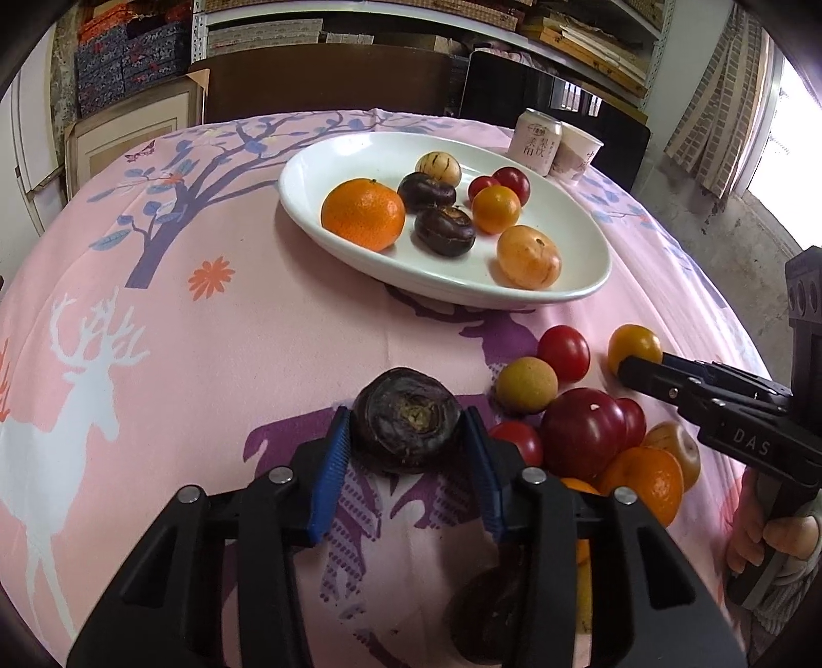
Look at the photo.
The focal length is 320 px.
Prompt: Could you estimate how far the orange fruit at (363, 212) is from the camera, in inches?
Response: The depth is 6.0 inches.

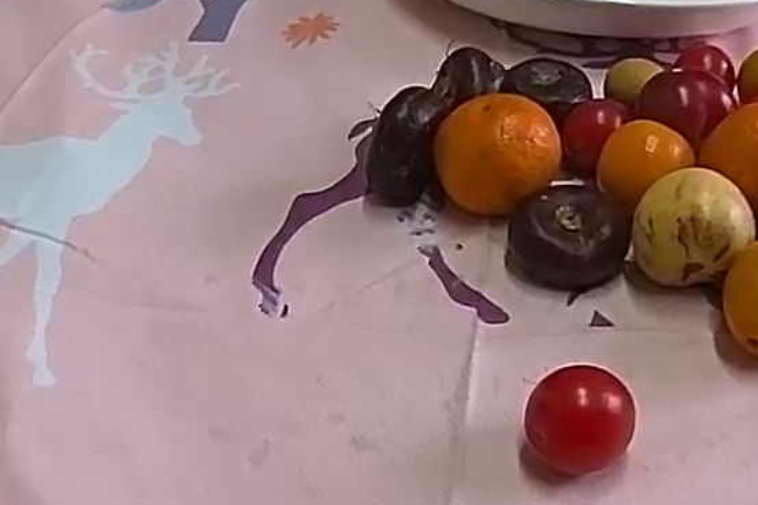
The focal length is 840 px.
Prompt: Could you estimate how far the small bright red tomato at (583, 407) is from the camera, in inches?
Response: The depth is 8.8 inches.

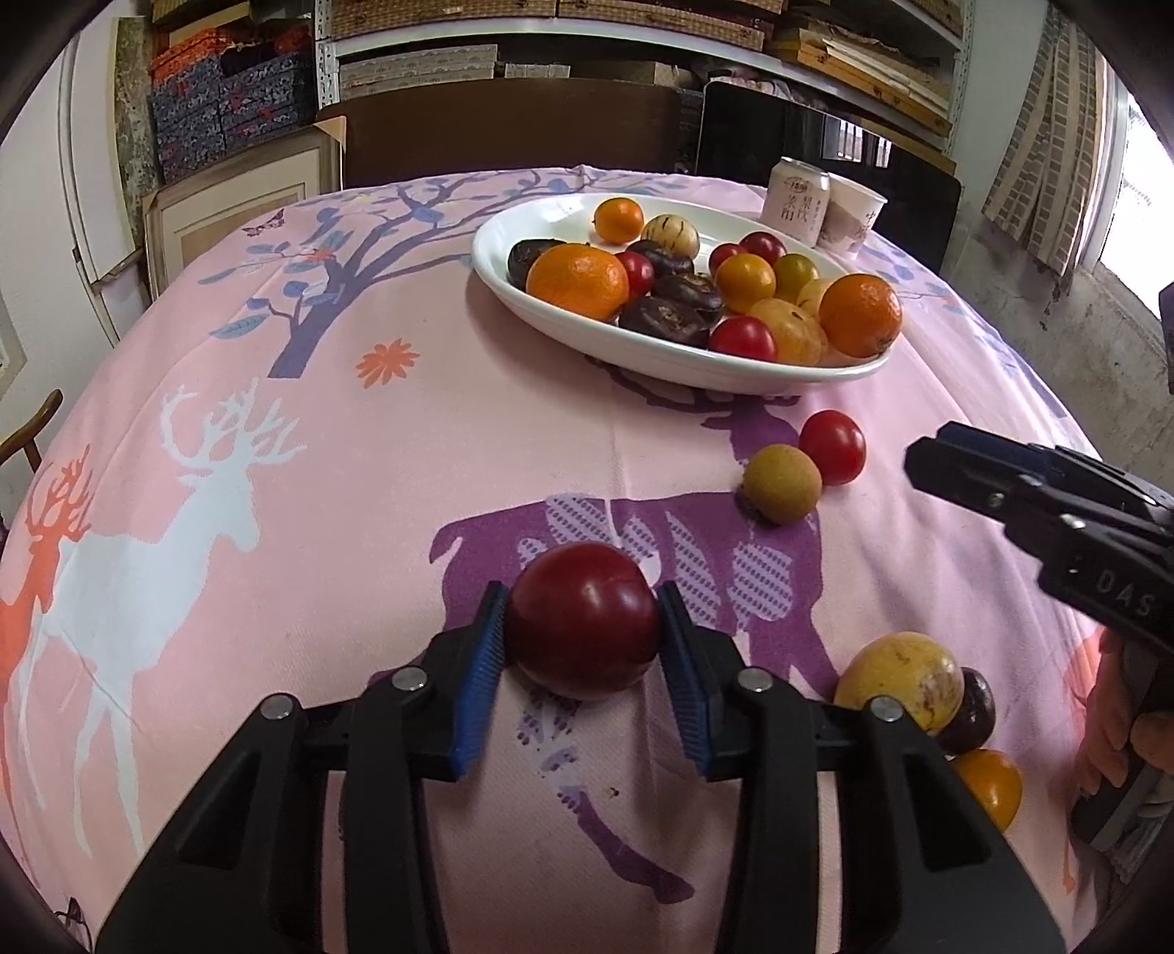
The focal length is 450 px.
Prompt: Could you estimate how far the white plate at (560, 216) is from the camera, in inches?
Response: The depth is 11.3 inches.

